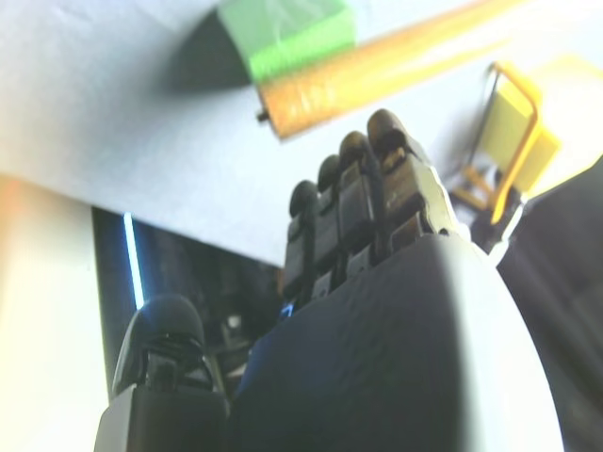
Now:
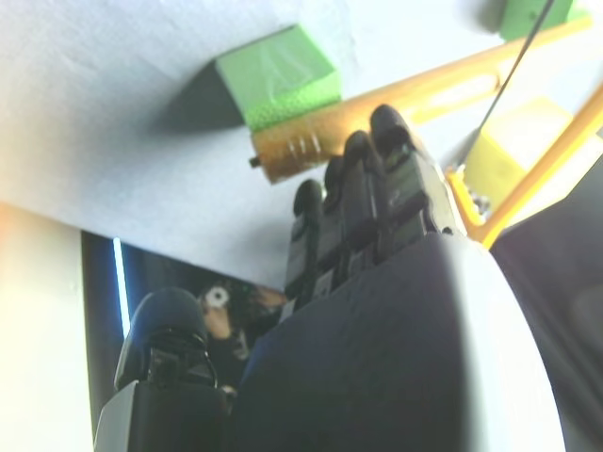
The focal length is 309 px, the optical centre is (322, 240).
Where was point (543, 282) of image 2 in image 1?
[564, 258]
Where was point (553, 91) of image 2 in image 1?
[583, 47]
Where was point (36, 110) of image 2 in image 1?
[30, 69]
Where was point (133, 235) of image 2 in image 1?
[141, 211]
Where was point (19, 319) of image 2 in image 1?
[36, 298]
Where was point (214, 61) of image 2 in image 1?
[216, 9]
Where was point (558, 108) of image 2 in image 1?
[589, 65]
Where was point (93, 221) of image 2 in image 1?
[99, 193]
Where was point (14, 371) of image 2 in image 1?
[34, 349]
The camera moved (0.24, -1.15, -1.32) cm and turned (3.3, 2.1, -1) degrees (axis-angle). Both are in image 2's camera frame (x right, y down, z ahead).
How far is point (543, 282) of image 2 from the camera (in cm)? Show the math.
In image 1: (564, 258)
Lens distortion: small
With the camera's turn undone = (564, 258) rotated by (-3.3, -2.1, 1) degrees = (547, 279)
Shift in x = 547 - 543 = 4 px, too small to triangulate
Depth: about 82.6 cm
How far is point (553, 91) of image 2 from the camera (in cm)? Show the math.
In image 1: (583, 47)
Lens distortion: too large to triangulate
Depth: about 40.4 cm
